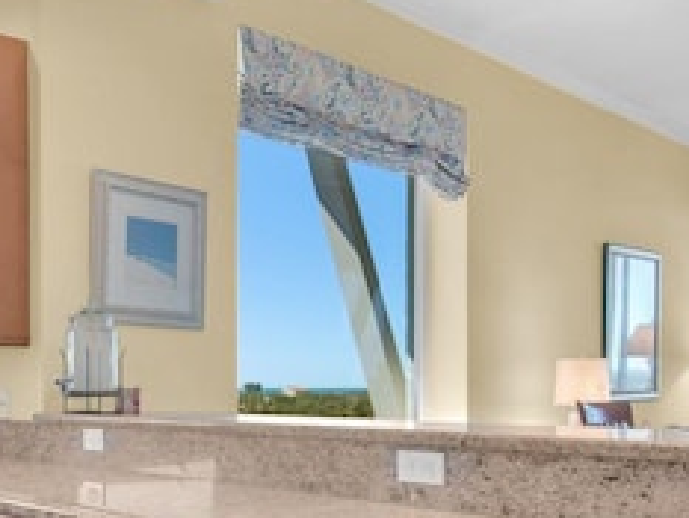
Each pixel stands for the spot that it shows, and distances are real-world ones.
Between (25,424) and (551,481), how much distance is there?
1.90 metres

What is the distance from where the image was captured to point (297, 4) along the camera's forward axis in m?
4.04

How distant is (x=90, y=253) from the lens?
10.1ft

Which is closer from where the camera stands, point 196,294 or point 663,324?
point 196,294

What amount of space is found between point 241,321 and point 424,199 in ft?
5.34

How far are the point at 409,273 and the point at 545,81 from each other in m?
1.51

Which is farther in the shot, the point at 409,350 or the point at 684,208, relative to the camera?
the point at 684,208

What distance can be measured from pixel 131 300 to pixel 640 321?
419cm

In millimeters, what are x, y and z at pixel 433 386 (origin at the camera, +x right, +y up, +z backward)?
(442, -682, -4805)

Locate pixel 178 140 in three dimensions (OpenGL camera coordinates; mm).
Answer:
(-651, 451, -3470)

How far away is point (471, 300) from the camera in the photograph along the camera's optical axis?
4.87 metres

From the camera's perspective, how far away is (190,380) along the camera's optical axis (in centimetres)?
336

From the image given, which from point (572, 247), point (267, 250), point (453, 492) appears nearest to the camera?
point (453, 492)

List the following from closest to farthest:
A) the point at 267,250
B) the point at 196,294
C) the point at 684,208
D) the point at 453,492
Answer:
1. the point at 453,492
2. the point at 196,294
3. the point at 267,250
4. the point at 684,208

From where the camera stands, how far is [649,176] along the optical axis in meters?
6.70

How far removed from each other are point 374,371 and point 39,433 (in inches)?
89.0

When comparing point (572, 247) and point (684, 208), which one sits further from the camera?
point (684, 208)

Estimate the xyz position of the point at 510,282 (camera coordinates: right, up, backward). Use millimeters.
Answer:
(871, -154, -5182)

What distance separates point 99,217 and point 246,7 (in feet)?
3.93

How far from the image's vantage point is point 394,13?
14.9ft

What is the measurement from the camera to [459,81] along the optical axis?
195 inches

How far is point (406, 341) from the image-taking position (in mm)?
4865

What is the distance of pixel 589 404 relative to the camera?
5.14m
